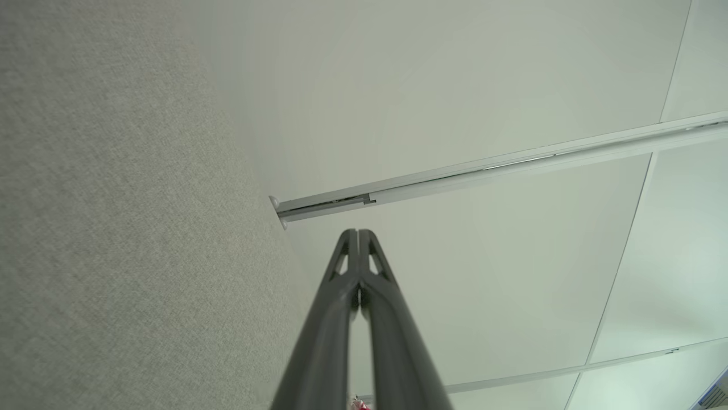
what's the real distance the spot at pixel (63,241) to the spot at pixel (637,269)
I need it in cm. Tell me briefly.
Estimated: 125.2 centimeters.
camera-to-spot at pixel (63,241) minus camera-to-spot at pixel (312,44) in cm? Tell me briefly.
Depth difference is -42.1 centimeters.
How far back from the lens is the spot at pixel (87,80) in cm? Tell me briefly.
It's roughly 15.4 centimeters from the lens.
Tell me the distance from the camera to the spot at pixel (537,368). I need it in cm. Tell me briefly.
Somewhere near 121.3 centimeters.
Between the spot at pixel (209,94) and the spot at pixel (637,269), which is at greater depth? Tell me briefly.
I'd go with the spot at pixel (637,269).
